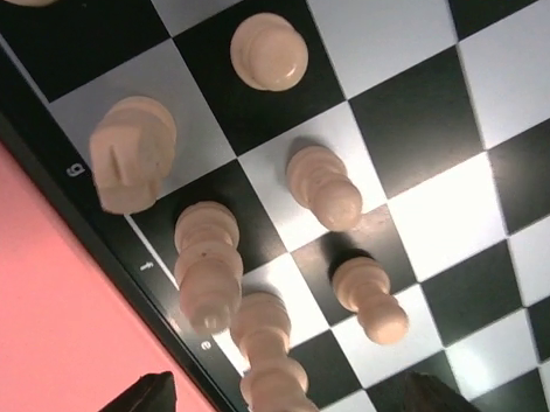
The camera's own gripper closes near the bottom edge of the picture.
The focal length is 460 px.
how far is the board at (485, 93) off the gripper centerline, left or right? right: 5.2cm
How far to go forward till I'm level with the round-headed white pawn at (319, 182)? about 2.7cm
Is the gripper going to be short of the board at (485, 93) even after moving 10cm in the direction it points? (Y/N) N
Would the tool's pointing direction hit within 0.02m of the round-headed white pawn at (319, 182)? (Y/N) N
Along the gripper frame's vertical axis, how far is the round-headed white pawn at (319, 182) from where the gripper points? up: 3.9cm
